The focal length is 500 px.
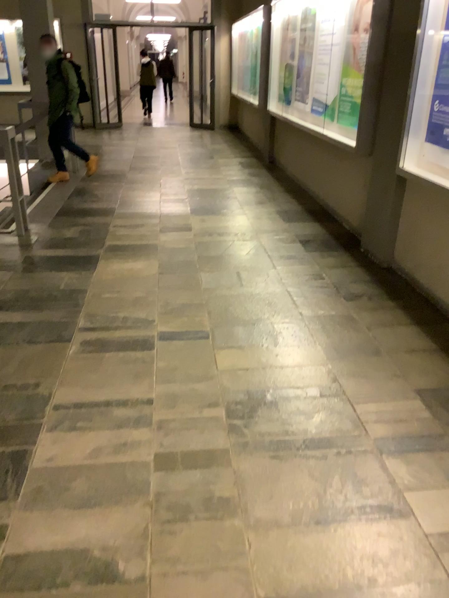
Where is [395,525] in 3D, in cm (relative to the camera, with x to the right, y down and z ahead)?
(57, 78, 165)

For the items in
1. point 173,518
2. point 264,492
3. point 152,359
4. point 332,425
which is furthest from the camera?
point 152,359

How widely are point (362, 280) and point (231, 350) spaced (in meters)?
1.38

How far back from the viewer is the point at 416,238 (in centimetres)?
339

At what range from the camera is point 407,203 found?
350cm

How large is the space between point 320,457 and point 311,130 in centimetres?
376

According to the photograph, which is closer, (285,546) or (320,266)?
(285,546)

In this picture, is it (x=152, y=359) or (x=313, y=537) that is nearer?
(x=313, y=537)

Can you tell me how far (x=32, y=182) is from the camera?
469 cm

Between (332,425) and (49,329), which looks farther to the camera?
(49,329)

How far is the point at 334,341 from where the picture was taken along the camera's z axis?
277cm

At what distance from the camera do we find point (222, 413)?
2164 mm

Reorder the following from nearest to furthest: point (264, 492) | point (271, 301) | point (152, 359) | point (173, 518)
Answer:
1. point (173, 518)
2. point (264, 492)
3. point (152, 359)
4. point (271, 301)

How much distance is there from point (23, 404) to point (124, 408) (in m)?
0.45

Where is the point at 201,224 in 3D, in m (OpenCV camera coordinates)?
(-0.21, -0.63, 4.62)

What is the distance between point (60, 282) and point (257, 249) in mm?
1564

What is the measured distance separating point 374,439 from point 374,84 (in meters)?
2.79

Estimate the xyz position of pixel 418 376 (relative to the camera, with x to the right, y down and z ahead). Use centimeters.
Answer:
(97, 42, 246)

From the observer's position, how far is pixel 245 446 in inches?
77.9

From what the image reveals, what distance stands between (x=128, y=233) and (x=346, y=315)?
2.15m

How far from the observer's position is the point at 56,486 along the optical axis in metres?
1.77

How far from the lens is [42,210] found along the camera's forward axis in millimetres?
4805

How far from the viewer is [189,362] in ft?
8.31
